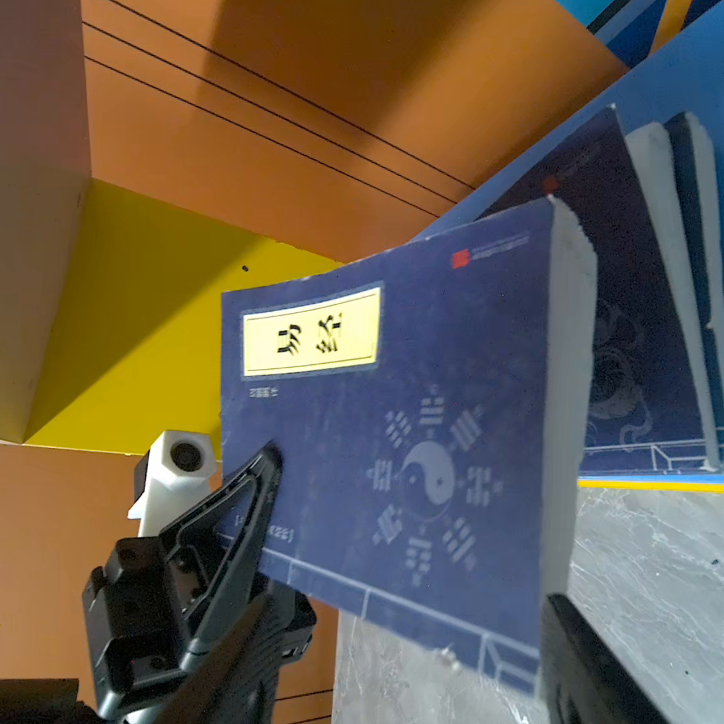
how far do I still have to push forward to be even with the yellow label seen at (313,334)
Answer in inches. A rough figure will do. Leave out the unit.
5
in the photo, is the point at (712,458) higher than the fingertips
yes
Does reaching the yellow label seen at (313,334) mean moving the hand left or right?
left
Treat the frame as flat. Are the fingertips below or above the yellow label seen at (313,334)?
below
